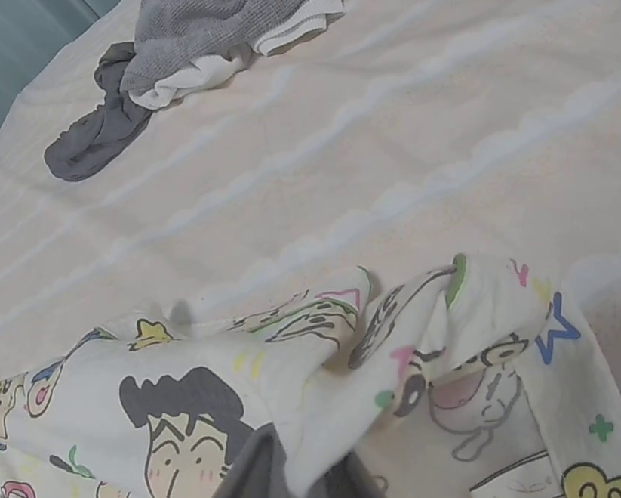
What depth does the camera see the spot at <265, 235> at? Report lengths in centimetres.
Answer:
22.2 cm
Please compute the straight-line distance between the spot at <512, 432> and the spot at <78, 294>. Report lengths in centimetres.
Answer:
30.7 cm
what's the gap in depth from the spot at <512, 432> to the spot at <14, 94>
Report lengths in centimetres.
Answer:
113.3 cm
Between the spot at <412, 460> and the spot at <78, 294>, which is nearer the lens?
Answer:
The spot at <412, 460>
